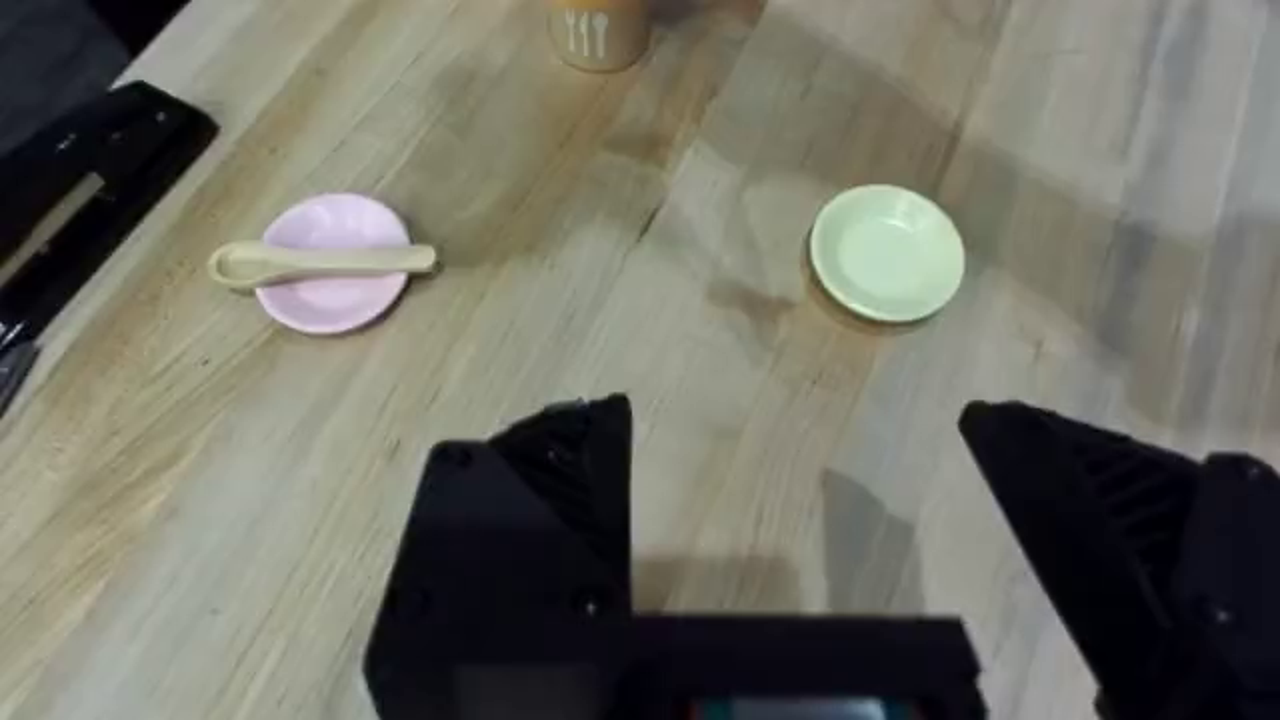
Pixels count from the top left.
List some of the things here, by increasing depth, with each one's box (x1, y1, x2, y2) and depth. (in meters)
1. wooden spoon: [208, 242, 438, 290], 0.364 m
2. pink plate: [256, 194, 410, 334], 0.380 m
3. green plate: [810, 186, 966, 322], 0.384 m

